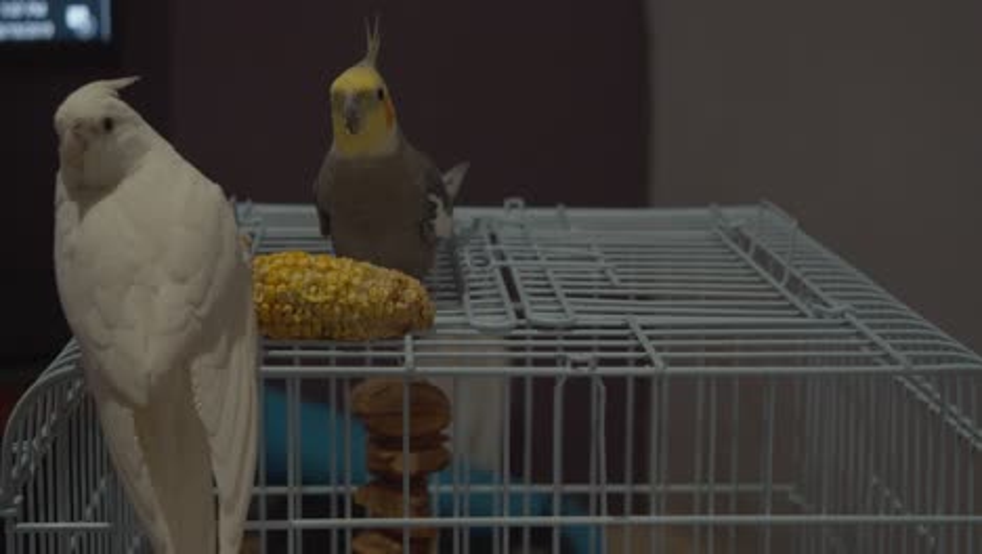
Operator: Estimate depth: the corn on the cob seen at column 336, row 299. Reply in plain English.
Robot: Approximately 1.173 m.
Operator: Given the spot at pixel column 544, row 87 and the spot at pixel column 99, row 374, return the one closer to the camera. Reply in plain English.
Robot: the spot at pixel column 99, row 374
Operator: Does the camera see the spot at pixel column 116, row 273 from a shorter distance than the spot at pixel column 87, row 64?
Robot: Yep
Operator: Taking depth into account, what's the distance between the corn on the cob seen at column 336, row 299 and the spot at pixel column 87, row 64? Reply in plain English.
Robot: roughly 0.554 m
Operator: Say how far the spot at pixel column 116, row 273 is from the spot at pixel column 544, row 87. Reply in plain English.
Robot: roughly 0.697 m
